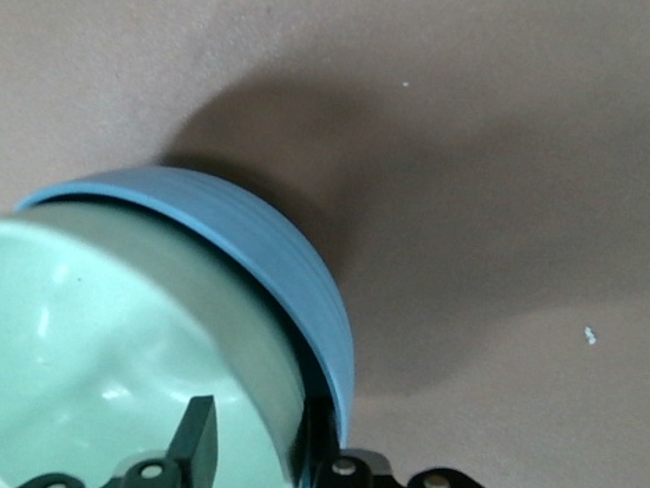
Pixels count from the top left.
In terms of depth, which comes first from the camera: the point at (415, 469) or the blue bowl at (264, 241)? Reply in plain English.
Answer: Comparing the point at (415, 469) with the blue bowl at (264, 241), the nearer to the camera is the blue bowl at (264, 241).
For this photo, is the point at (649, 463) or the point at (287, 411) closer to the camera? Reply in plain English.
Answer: Between the point at (649, 463) and the point at (287, 411), the one closer to the camera is the point at (287, 411).
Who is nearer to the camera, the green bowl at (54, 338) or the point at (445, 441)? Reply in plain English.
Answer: Measured from the camera, the closer of the green bowl at (54, 338) and the point at (445, 441) is the green bowl at (54, 338).
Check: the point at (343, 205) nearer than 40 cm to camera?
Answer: yes
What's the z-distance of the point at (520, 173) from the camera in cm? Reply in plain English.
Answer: From the lens, the point at (520, 173) is about 16.3 cm away.
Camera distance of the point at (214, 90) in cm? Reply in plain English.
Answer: The distance from the camera to the point at (214, 90) is 18.1 cm.
